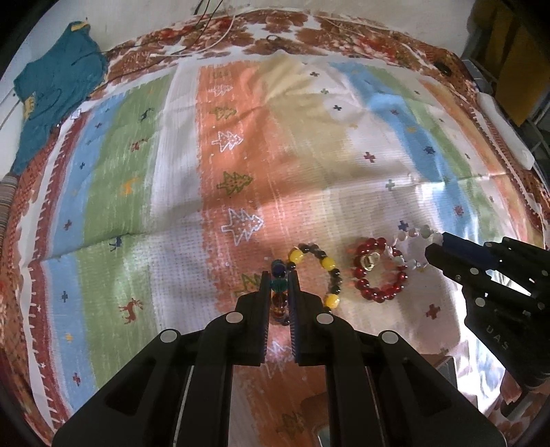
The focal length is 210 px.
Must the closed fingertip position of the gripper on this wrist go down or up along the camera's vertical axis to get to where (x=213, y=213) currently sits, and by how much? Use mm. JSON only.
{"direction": "up", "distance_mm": 49}

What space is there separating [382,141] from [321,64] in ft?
0.903

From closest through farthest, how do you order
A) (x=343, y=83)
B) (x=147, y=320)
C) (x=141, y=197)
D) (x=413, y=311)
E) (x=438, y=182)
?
(x=147, y=320)
(x=413, y=311)
(x=141, y=197)
(x=438, y=182)
(x=343, y=83)

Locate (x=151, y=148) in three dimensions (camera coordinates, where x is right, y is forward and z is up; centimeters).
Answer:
(-18.5, 25.2, 11.5)

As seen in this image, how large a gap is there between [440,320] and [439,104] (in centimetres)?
58.7

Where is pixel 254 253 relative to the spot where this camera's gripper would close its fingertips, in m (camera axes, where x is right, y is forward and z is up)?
(-0.024, 0.081, 0.008)

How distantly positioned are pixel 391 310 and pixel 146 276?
10.41 inches

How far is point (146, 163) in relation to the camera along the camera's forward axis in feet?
0.793

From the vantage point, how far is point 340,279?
20.4 centimetres

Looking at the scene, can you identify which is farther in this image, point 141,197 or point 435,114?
point 435,114

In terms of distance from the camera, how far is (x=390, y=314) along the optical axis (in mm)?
195

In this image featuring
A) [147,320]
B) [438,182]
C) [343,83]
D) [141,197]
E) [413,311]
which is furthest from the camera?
[343,83]

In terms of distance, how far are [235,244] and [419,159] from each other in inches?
12.45

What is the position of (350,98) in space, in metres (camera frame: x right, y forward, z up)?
(0.137, 0.331, 0.244)

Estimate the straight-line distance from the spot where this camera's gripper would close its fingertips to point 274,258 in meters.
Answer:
0.082

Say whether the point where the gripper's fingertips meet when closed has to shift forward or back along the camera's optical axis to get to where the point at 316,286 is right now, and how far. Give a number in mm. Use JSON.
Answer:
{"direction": "forward", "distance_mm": 73}

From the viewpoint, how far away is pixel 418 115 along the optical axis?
34.7 cm

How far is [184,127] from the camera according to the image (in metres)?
0.269

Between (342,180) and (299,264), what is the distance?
11.4 cm

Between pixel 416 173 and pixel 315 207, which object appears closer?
pixel 315 207

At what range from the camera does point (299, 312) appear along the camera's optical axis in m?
0.081

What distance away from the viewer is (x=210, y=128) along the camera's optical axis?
271 millimetres

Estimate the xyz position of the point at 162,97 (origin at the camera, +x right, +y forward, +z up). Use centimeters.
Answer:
(-21.9, 30.0, 24.4)

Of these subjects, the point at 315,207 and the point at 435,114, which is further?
the point at 435,114

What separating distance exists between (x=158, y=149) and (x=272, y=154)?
0.165m

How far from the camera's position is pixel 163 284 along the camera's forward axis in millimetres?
184

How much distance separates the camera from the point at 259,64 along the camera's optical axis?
0.359 meters
